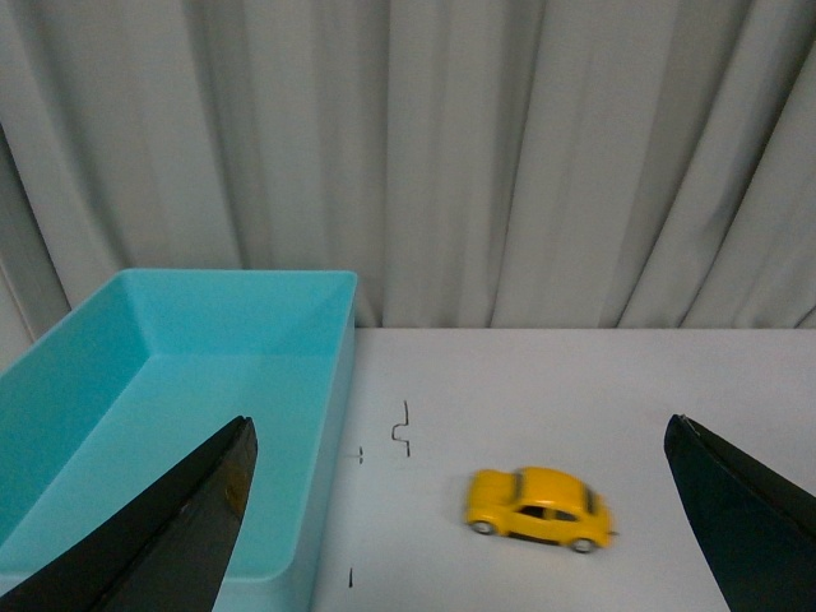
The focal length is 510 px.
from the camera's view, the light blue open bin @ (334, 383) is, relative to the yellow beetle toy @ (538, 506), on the left.
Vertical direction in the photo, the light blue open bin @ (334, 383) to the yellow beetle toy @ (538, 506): down.
